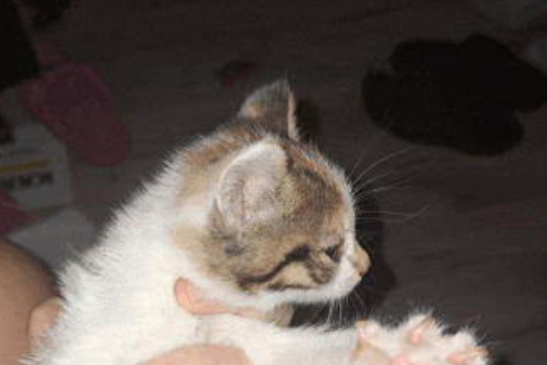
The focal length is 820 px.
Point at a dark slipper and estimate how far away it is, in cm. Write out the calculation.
Location: (437, 114)
Endpoints: (362, 91), (519, 139)
Span in pixels = sqrt((519 - 362)**2 + (139 - 91)**2) = 164 px
True span ~ 22.8 cm
Depth = focal length * true span / span in pixels = 820 * 22.8 / 164 = 114.0 cm
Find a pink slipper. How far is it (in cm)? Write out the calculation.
Location: (76, 109)
Endpoints: (39, 47), (119, 161)
Span in pixels = sqrt((119 - 39)**2 + (161 - 47)**2) = 139 px
True span ~ 18.3 cm
Depth = focal length * true span / span in pixels = 820 * 18.3 / 139 = 108.0 cm
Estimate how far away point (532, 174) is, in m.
1.094
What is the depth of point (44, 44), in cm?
114.5
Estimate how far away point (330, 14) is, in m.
1.274
